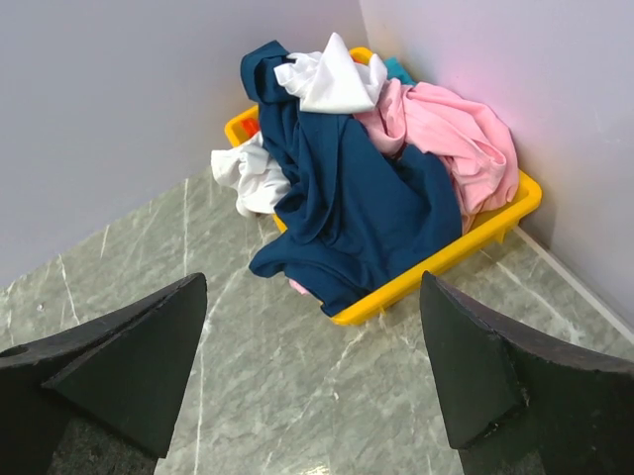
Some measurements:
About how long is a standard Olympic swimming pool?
An Olympic swimming pool is 50 metres long.
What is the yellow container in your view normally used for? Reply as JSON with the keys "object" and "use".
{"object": "yellow container", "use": "holding and carrying items"}
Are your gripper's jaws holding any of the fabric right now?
No, the jaws are open and empty.
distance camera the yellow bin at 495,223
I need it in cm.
About 37.8 cm
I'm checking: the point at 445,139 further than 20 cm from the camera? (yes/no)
Yes
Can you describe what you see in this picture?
A yellow container piled with navy, white and pink fabric sits in a corner on a gray marbled surface, with two dark gripper jaws in the foreground.
